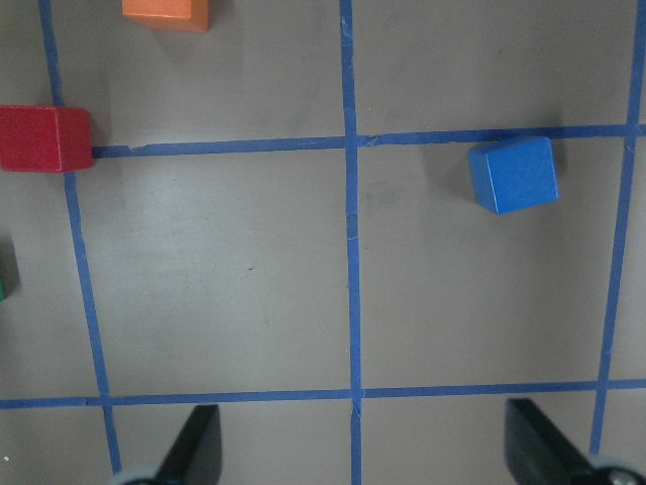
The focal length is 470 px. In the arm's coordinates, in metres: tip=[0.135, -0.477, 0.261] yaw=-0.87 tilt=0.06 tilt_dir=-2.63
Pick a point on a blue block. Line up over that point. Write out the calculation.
Blue block: pixel (512, 171)
Going straight down, the gripper lands at: (342, 256)
Gap right in the image ≈ 0.128 m
Gap up in the image ≈ 0.074 m
Image right, in the arm's axes = (cos(yaw), sin(yaw)) = (cos(-0.87), sin(-0.87)) = (0.645, -0.764)
Image up, in the arm's axes = (-sin(yaw), cos(yaw)) = (0.764, 0.645)
Move = gap right * image right + gap up * image up = 0.128 * (0.645, -0.764) + 0.074 * (0.764, 0.645) = (0.139, -0.050) m
New position = tip + move = (0.135, -0.477) + (0.139, -0.050) = (0.274, -0.527) m
Length of the move = sqrt(0.139^2 + (-0.050)^2) = 0.148 m
Lined up already (within 0.02 m)? 0.148 >= 0.02, so no
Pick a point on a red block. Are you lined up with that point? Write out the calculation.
Red block: pixel (43, 138)
Going straight down, the gripper lands at: (342, 256)
Gap right in the image ≈ -0.223 m
Gap up in the image ≈ 0.107 m
Image right, in the arm's axes = (cos(yaw), sin(yaw)) = (cos(-0.87), sin(-0.87)) = (0.645, -0.764)
Image up, in the arm's axes = (-sin(yaw), cos(yaw)) = (0.764, 0.645)
Move = gap right * image right + gap up * image up = -0.223 * (0.645, -0.764) + 0.107 * (0.764, 0.645) = (-0.062, 0.239) m
New position = tip + move = (0.135, -0.477) + (-0.062, 0.239) = (0.073, -0.238) m
Length of the move = sqrt((-0.062)^2 + 0.239^2) = 0.247 m
Lined up (within 0.02 m)? 0.247 >= 0.02, so no
